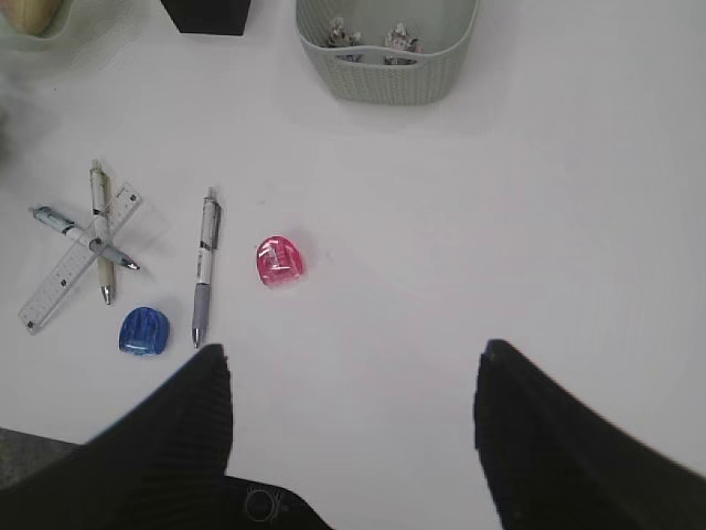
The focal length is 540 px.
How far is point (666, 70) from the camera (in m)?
0.498
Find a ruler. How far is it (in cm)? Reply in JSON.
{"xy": [77, 260], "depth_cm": 49.2}
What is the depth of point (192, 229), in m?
0.509
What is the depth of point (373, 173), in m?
0.504
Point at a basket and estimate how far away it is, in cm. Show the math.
Pixel: (386, 69)
Edges: (306, 53), (466, 53)
Size in pixels = 466 − 306 = 160 px
Physical size ≈ 13.3 cm
Depth = focal length × physical size / size in pixels = 540 × 13.3 / 160 = 44.9 cm
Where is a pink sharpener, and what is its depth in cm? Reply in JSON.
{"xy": [278, 262], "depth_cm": 46.9}
